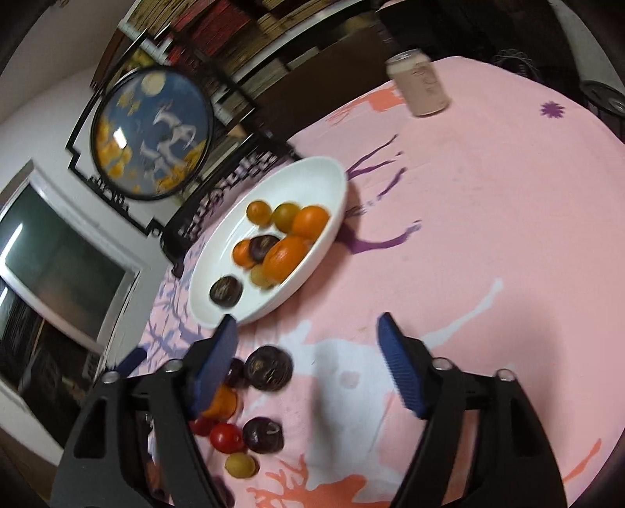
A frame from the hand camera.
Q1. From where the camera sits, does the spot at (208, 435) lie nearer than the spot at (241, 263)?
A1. yes

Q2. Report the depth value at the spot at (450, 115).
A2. 231 millimeters

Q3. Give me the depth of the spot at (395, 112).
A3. 322 millimeters

